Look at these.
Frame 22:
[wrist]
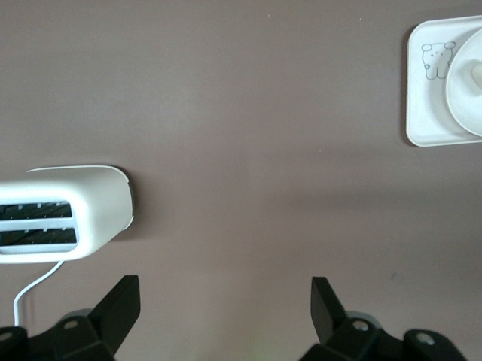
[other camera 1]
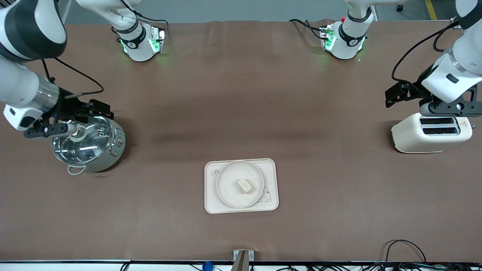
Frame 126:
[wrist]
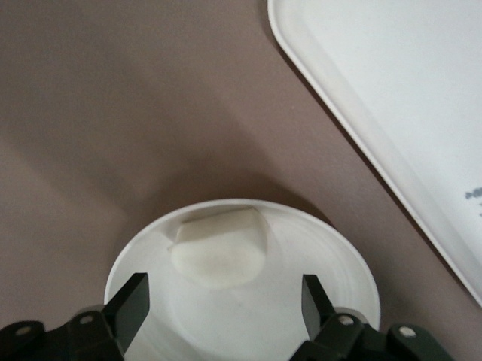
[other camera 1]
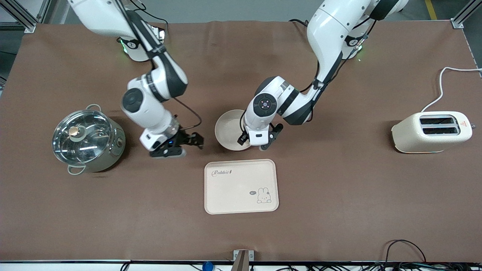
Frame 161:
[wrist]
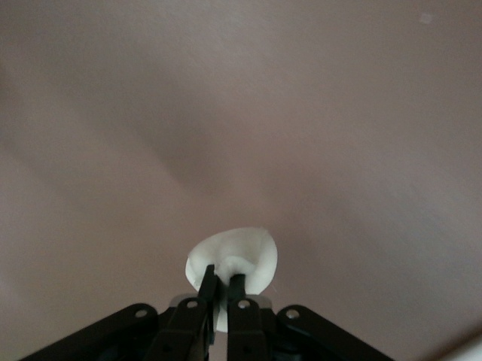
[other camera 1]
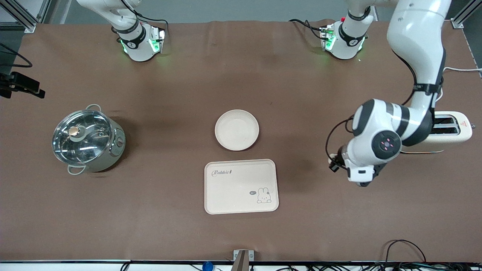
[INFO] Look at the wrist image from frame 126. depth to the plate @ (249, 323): 237 millimeters
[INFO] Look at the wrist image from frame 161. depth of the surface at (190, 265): 180 millimeters
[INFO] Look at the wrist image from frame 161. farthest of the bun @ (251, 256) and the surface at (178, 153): the surface at (178, 153)
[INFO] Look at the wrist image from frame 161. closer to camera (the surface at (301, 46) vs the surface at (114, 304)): the surface at (301, 46)
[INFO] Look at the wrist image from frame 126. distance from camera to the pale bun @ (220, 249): 199 millimeters
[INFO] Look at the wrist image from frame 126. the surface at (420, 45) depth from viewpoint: 168 millimeters
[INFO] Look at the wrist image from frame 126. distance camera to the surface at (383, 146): 187 millimeters
